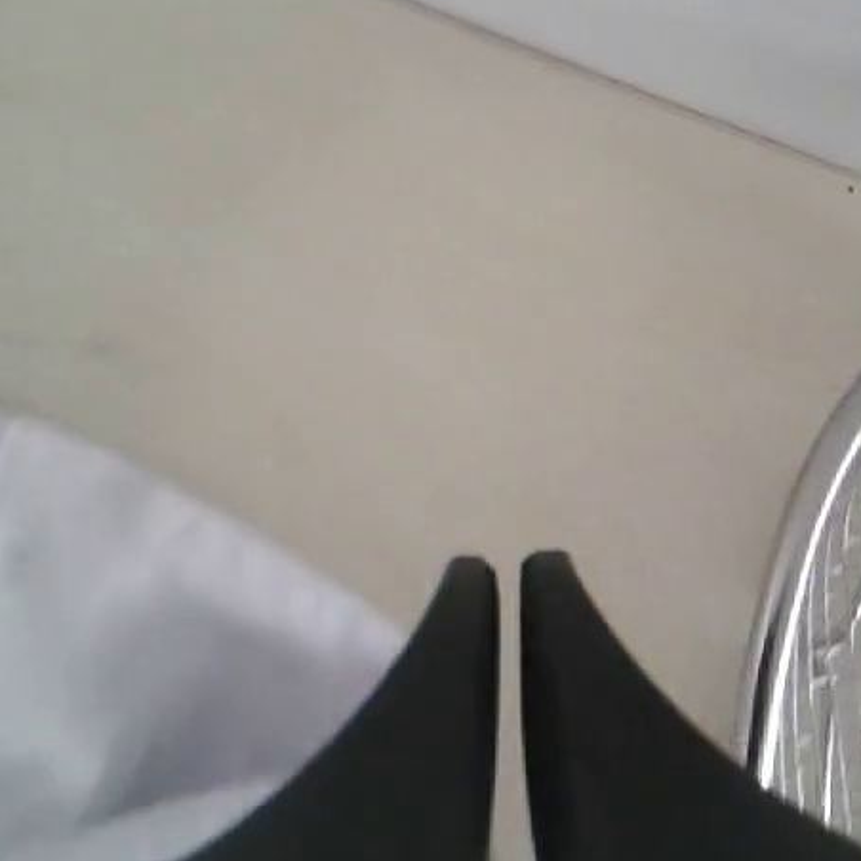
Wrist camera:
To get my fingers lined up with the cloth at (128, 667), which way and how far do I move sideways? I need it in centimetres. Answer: 8.2 left
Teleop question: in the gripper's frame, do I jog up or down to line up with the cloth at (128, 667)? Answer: down
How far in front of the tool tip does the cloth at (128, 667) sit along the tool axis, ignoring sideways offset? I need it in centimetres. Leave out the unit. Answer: 6.4
